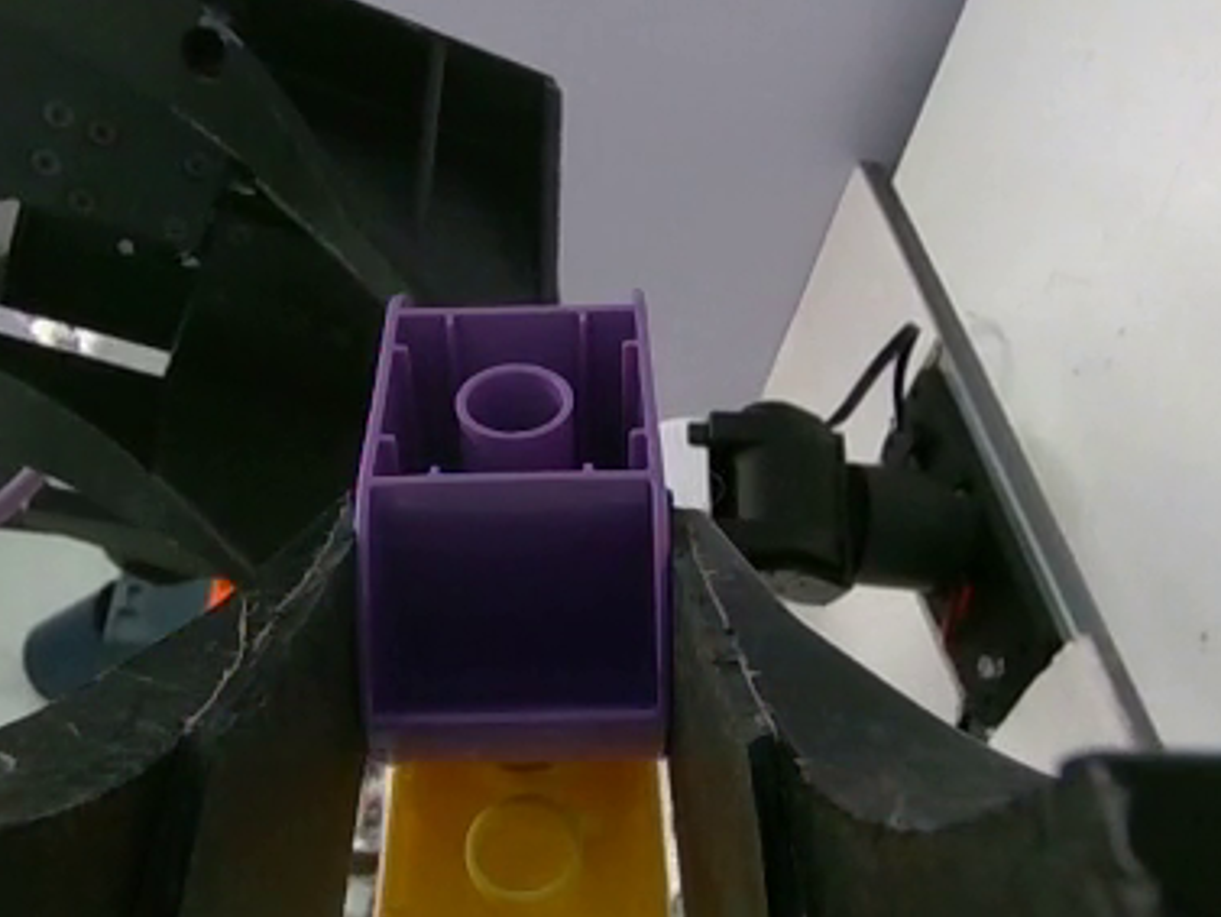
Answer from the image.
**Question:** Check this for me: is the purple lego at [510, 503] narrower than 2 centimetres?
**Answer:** No.

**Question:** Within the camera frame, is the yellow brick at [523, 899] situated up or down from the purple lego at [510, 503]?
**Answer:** Down.

